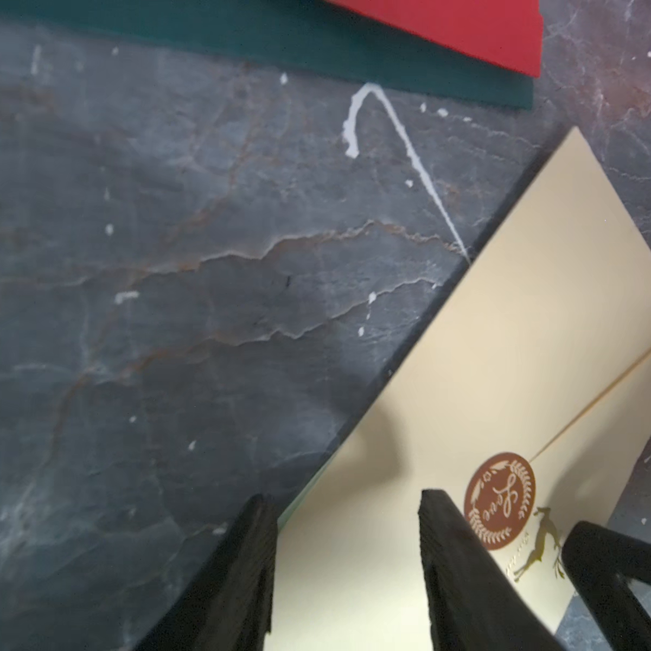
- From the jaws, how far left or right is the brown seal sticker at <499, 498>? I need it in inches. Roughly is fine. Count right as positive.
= +2
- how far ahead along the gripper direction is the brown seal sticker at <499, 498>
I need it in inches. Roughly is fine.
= 1
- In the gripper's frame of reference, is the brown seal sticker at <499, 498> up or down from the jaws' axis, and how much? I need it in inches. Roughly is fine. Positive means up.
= -1
